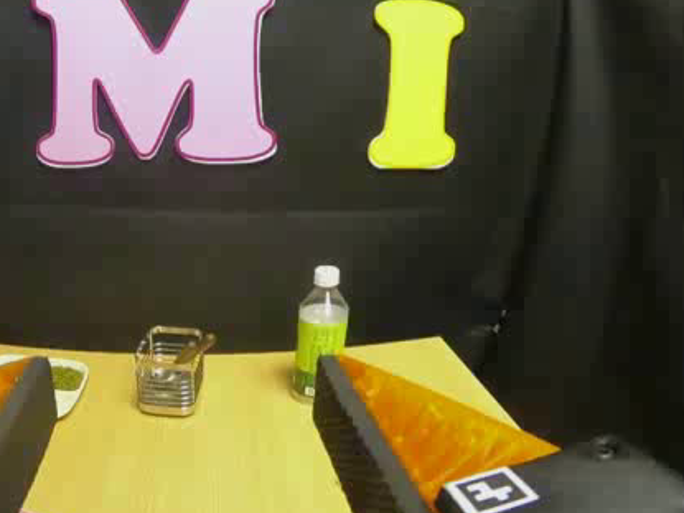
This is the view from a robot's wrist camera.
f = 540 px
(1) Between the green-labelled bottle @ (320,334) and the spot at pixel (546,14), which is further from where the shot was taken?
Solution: spot at pixel (546,14)
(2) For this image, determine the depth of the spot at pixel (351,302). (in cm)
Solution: 99.0
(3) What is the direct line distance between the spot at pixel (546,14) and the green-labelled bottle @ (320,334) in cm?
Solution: 82.8
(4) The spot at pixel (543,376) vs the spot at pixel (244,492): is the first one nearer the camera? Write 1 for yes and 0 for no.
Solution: 0
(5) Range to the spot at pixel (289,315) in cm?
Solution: 95.2
